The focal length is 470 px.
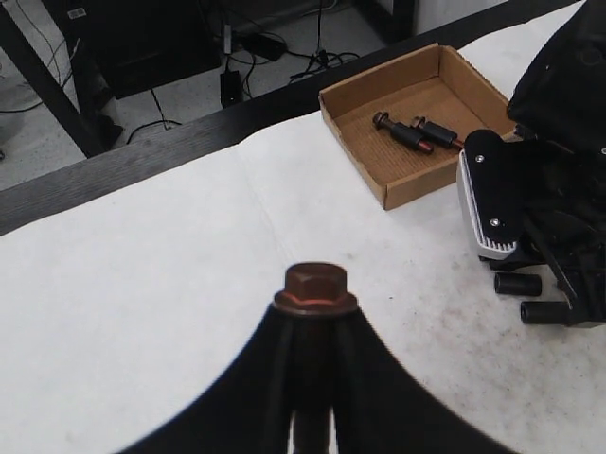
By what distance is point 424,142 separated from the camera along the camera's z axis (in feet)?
1.61

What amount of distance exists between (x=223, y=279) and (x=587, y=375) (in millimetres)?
303

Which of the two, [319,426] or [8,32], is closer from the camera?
[319,426]

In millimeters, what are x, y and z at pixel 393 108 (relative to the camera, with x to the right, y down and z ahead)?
(103, -113, 538)

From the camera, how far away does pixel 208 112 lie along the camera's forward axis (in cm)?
161.3

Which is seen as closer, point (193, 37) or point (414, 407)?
point (414, 407)

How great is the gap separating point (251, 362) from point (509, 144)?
0.26 m

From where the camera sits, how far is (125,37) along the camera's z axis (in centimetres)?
155.9

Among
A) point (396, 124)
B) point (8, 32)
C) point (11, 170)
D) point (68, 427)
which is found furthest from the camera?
point (11, 170)

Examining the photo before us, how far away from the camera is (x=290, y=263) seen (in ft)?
1.43

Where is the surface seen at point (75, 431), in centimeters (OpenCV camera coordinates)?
(-18.0, 17.8, 37.2)

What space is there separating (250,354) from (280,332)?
10 mm

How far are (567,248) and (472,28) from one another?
393 mm

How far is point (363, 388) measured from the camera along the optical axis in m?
0.08

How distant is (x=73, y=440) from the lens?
369 millimetres

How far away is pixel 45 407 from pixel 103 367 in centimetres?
5.2

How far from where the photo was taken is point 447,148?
0.49 meters

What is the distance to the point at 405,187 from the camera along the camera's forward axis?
436mm

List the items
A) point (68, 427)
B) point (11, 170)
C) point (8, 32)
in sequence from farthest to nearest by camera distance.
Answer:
point (11, 170) > point (8, 32) > point (68, 427)

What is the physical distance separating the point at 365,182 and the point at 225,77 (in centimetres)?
131.8

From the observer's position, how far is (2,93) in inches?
72.22

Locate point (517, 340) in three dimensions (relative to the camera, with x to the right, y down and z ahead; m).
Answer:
(0.169, 0.106, 0.373)

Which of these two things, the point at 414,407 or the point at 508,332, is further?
the point at 508,332
